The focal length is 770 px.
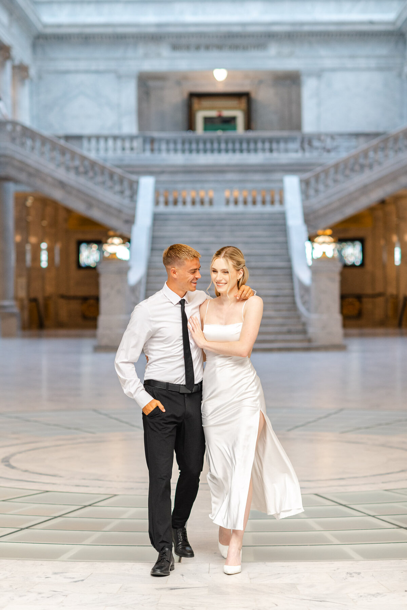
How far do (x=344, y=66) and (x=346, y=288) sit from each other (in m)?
8.19

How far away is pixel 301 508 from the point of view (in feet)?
11.8

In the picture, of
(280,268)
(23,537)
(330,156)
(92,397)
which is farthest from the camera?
(330,156)

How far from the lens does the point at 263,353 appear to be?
14.9m

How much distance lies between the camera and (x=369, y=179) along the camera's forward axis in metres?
19.9

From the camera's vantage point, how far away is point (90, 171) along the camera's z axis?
67.0 ft

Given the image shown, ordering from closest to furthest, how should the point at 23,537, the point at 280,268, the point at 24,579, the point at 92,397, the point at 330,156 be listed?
the point at 24,579 < the point at 23,537 < the point at 92,397 < the point at 280,268 < the point at 330,156

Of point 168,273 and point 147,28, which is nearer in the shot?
point 168,273

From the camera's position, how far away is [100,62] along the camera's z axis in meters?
28.0

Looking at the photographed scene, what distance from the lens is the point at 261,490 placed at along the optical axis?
3637 mm

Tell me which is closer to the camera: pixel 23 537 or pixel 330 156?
pixel 23 537

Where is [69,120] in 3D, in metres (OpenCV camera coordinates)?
(-4.90, -6.72, 28.14)

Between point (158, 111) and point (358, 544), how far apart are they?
91.3ft

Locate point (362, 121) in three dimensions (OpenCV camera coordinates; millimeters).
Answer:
(5802, -6704, 28141)

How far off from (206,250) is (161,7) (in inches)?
523

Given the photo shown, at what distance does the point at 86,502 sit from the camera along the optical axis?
15.0 ft

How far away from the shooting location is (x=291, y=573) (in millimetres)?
3342

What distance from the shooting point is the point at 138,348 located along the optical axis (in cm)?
352

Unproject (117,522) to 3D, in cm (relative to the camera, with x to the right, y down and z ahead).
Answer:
(-47, 118, 418)

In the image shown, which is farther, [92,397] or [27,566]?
[92,397]

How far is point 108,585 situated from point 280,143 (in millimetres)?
22352

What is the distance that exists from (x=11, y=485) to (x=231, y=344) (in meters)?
2.24

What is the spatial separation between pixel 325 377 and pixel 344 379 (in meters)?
0.34
